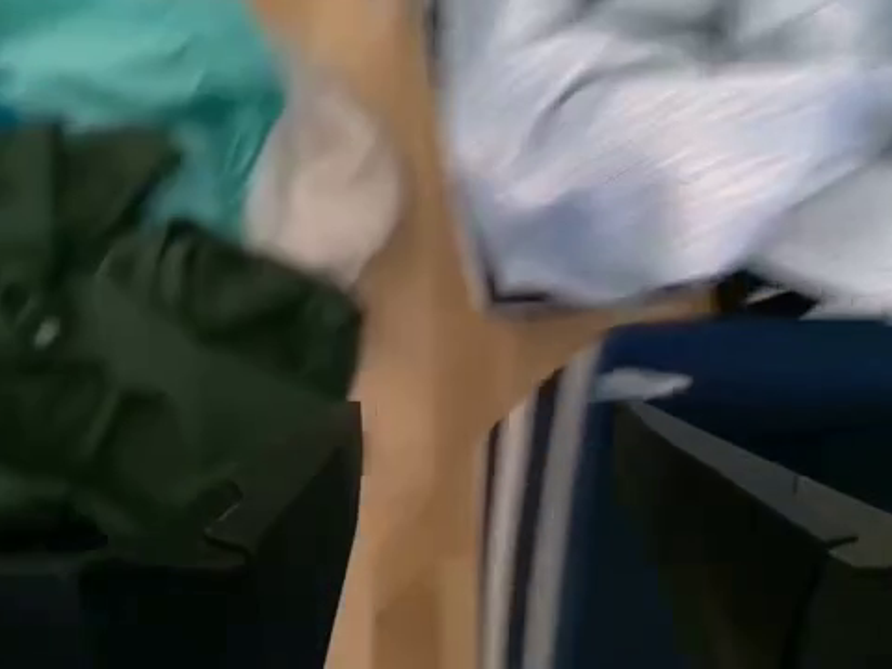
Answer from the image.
<question>Is the white garment at (326, 186) positioned to the left or right of the gripper in this frame?</question>
<answer>Left.</answer>
<question>Is the cloth at (90, 359) positioned to the left or right of the gripper in this frame?</question>
<answer>Left.</answer>
<question>Give the along-axis distance from the fingertip plane to the cloth at (90, 359).</question>
<answer>22.7 centimeters.</answer>
<question>Still short of the white garment at (326, 186) after the jaws advance 20 centimeters straight ahead?</question>
<answer>Yes.</answer>
